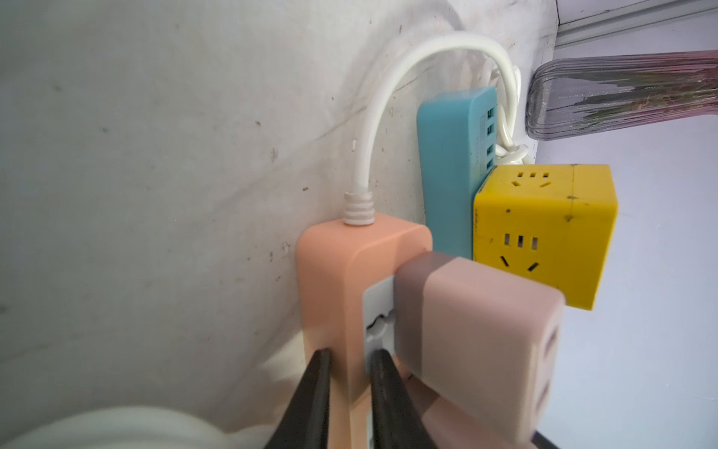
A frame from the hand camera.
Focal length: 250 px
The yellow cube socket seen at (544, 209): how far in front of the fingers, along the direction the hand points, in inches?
2 in.
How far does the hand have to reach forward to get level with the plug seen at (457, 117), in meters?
0.08 m.
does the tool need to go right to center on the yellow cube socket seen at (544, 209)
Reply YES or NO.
YES.
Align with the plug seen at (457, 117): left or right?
Right.
